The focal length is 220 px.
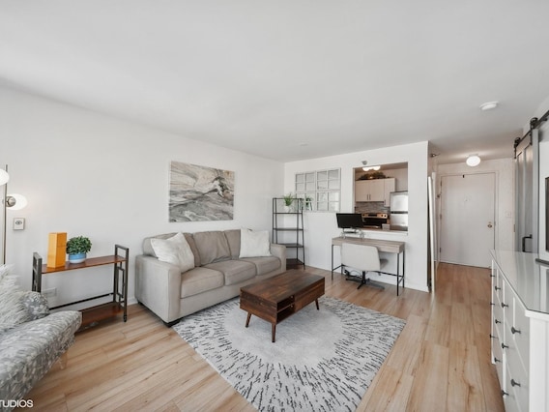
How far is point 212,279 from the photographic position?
2.72 meters

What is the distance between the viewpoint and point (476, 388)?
1.72 m

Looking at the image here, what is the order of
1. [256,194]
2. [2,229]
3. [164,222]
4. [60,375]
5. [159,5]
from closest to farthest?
1. [159,5]
2. [60,375]
3. [2,229]
4. [164,222]
5. [256,194]

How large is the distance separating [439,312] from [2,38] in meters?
4.85

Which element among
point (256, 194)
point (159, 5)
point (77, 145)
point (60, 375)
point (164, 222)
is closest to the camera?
point (159, 5)

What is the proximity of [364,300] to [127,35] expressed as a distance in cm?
380

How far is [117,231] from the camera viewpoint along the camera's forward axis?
8.99 ft

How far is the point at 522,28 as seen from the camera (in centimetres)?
141

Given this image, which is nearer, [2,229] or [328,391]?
[328,391]

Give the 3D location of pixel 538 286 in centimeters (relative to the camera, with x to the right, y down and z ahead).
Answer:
(144, 44, 132)

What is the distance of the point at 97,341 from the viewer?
6.69 feet

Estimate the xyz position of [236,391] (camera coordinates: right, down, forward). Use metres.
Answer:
(-0.28, 1.32, 1.58)

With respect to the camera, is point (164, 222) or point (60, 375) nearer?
point (60, 375)

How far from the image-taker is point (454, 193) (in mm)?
5519

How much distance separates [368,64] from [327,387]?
241cm

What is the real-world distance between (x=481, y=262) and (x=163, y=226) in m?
6.58

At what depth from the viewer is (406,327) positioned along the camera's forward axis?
2.56 metres

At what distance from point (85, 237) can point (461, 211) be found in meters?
7.11

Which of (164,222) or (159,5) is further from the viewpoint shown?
(164,222)

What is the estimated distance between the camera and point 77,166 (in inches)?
95.4

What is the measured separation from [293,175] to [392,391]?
4253mm

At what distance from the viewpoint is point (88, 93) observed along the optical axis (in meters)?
2.11

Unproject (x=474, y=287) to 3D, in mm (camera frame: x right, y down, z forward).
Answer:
(3297, 1361, 3933)
